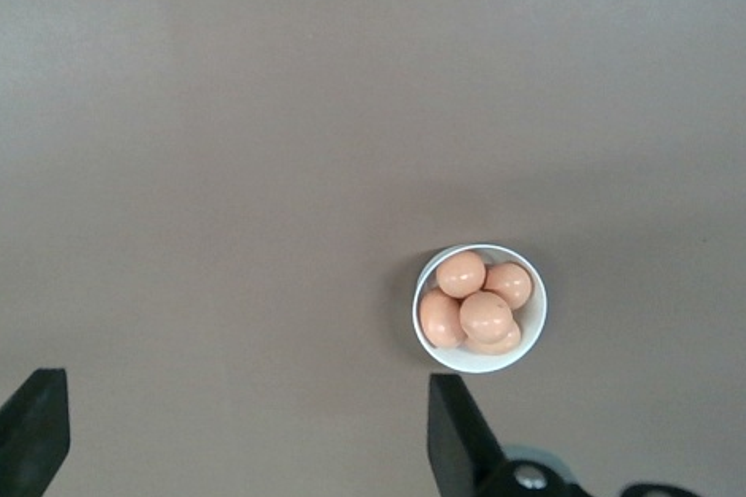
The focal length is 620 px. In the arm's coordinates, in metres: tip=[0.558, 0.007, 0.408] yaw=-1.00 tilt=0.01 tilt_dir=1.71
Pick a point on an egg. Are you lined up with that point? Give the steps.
Egg: at (440, 310)
Where the gripper would land: (284, 179)
Offset right in the image ≈ 0.135 m
Offset up in the image ≈ -0.113 m
Image right, in the arm's axes = (cos(yaw), sin(yaw)) = (cos(-1.00), sin(-1.00)) = (0.540, -0.841)
Image up, in the arm's axes = (-sin(yaw), cos(yaw)) = (0.841, 0.540)
Move = offset right × image right + offset up × image up = 0.135 × (0.540, -0.841) + (-0.113) × (0.841, 0.540) = (-0.022, -0.175) m
New position = tip + move = (0.558, 0.007) + (-0.022, -0.175) = (0.536, -0.168) m
Length of the move = √((-0.022)² + (-0.175)²) = 0.176 m
Lined up (within 0.02 m)? 0.176 ≥ 0.02, so no
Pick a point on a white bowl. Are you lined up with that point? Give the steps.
White bowl: at (461, 359)
Where the gripper would land: (284, 179)
Offset right in the image ≈ 0.156 m
Offset up in the image ≈ -0.159 m
Image right, in the arm's axes = (cos(yaw), sin(yaw)) = (cos(-1.00), sin(-1.00)) = (0.540, -0.841)
Image up, in the arm's axes = (-sin(yaw), cos(yaw)) = (0.841, 0.540)
Move = offset right × image right + offset up × image up = 0.156 × (0.540, -0.841) + (-0.159) × (0.841, 0.540) = (-0.049, -0.217) m
New position = tip + move = (0.558, 0.007) + (-0.049, -0.217) = (0.509, -0.210) m
Length of the move = √((-0.049)² + (-0.217)²) = 0.222 m
Lined up (within 0.02 m)? 0.222 ≥ 0.02, so no
